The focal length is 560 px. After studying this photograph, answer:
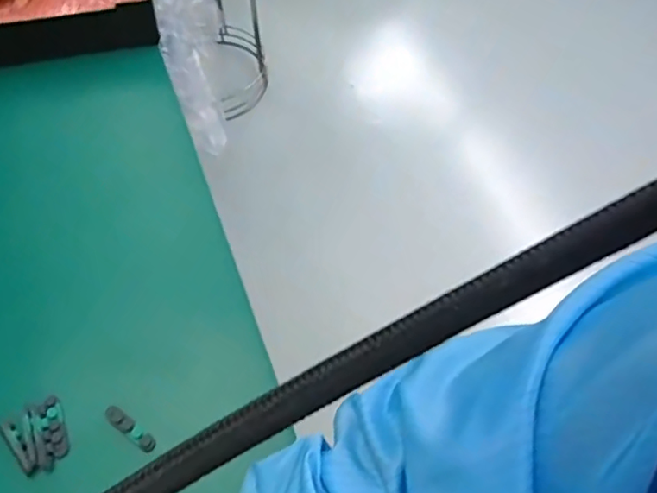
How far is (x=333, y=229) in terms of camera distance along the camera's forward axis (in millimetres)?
1779

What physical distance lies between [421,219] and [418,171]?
0.510 ft

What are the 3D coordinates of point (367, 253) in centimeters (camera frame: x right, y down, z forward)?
(12.3, 2.1, 183.9)

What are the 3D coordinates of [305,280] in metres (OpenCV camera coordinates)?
(-0.077, 0.106, 1.779)

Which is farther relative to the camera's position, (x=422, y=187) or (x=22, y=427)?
(x=422, y=187)

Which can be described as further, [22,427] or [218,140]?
[218,140]

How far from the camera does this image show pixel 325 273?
5.912 feet

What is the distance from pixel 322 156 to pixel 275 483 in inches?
56.79

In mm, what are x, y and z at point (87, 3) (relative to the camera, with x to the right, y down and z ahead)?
(-279, -283, 612)

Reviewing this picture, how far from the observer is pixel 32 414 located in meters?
0.370

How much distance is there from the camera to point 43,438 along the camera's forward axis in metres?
0.364

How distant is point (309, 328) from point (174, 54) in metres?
1.097

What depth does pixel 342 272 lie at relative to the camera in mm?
1818

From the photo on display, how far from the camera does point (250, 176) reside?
166.1 cm

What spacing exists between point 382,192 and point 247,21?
0.655 meters

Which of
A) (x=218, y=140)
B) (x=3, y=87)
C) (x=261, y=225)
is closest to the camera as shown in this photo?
(x=3, y=87)

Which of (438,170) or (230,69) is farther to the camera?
(438,170)

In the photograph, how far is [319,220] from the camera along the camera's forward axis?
5.770 feet

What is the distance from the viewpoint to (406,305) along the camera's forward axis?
1.865 meters

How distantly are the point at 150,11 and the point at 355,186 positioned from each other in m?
1.224

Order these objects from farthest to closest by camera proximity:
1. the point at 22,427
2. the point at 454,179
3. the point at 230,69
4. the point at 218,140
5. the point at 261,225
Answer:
the point at 454,179 → the point at 261,225 → the point at 230,69 → the point at 218,140 → the point at 22,427

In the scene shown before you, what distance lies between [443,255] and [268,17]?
926 mm

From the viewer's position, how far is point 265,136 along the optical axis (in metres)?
1.647
